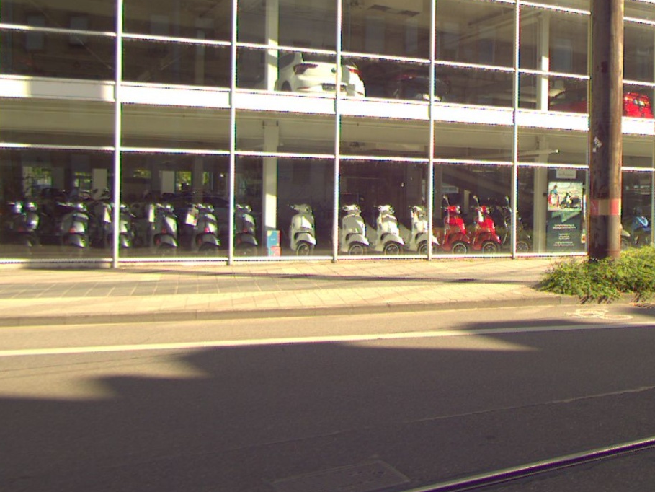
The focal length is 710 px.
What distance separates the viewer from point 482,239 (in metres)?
16.1

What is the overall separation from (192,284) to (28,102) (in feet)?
19.8

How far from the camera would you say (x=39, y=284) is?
35.2ft

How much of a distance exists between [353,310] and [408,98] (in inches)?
259

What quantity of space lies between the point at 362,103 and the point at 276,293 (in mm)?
5697

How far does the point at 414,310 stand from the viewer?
904 cm

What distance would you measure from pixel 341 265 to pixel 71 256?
4.84 meters

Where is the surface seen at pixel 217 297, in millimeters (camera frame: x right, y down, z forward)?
(-1389, 629, 9510)

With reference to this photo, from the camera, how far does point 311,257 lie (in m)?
14.1

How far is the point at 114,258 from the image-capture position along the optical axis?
13.5 meters

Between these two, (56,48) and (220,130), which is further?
(56,48)

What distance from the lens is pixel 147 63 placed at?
25.6 m

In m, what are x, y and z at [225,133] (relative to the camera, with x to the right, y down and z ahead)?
(-2.31, -2.49, 16.59)

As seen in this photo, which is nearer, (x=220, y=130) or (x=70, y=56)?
(x=220, y=130)

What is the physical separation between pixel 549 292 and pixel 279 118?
7.21 metres

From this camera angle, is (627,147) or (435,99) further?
(627,147)

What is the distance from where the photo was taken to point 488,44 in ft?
74.1

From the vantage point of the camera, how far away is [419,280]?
10.9 meters

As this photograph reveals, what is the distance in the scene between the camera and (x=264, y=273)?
12.0m

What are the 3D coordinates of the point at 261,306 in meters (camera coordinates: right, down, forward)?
(-0.84, 0.75, 9.48)

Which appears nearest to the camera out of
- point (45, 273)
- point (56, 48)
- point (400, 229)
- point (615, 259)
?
point (615, 259)

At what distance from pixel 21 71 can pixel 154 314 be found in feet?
20.8

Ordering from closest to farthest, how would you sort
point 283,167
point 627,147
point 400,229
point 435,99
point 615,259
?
point 615,259
point 435,99
point 400,229
point 627,147
point 283,167
